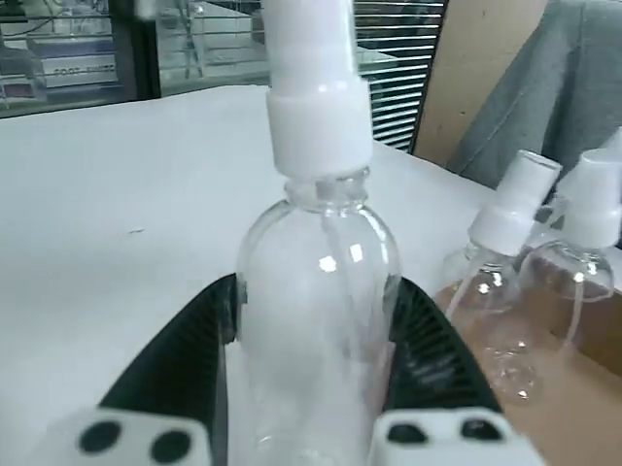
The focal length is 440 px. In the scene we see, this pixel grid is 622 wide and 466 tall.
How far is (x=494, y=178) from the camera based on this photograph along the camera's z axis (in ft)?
1.736

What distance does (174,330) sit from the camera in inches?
4.05

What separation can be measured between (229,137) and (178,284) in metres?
0.263

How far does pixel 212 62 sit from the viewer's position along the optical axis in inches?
27.78

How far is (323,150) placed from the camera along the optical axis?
0.309 feet

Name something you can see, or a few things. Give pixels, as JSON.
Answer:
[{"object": "clear bottle", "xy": [319, 243]}]

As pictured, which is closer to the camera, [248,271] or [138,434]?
[138,434]

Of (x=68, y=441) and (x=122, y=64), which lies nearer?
(x=68, y=441)

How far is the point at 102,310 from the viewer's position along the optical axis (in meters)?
0.277

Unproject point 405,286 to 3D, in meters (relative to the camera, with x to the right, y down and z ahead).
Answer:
(0.024, 0.015, 0.124)

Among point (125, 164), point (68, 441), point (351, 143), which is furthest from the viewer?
point (125, 164)

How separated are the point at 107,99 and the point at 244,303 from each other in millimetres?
622

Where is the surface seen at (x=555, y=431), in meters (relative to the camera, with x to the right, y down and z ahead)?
(0.130, 0.110, 0.244)

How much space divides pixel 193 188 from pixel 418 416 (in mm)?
369

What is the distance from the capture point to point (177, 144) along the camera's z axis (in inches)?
19.17

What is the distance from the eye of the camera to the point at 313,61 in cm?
8.8

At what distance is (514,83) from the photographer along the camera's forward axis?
0.488m

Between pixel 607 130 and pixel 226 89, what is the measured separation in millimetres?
498
